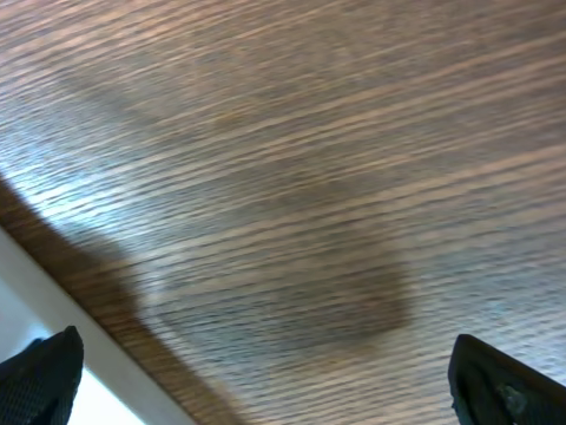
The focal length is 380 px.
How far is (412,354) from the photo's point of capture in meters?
0.116

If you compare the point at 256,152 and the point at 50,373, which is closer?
the point at 50,373

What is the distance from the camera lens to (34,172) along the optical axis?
11.7 centimetres

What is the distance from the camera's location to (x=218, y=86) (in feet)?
0.368

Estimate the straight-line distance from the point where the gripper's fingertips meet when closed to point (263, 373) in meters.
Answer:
0.029

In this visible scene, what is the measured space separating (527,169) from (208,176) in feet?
0.300

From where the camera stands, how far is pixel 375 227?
0.372 ft

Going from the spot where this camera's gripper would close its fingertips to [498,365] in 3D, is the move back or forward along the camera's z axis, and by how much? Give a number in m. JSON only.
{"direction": "back", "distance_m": 0.017}

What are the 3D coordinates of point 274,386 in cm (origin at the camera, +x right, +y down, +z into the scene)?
(-0.3, 5.4, 11.9)

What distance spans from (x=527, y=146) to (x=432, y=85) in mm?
32

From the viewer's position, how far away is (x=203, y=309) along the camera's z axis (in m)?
0.118

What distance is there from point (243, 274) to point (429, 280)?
55 mm

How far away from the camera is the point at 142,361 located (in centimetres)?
12.1

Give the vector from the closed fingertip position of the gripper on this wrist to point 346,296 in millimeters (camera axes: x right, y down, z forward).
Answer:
(23, -9, 21)

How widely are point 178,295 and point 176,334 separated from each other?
13 mm

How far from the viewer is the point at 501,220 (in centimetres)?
11.1

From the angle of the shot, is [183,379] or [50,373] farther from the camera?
[183,379]

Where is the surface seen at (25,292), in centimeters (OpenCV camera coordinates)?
(-7.2, 2.2, 10.4)

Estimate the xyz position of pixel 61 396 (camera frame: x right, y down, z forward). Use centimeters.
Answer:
(-5.0, 4.2, 8.4)

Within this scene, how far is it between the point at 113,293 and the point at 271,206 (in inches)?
2.27

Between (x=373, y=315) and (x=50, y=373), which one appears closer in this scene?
(x=50, y=373)

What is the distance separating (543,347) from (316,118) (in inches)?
3.69

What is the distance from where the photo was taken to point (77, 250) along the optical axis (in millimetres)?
119

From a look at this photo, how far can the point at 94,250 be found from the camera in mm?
118

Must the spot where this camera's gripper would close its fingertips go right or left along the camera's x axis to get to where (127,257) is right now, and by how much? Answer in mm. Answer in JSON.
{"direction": "left", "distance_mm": 44}
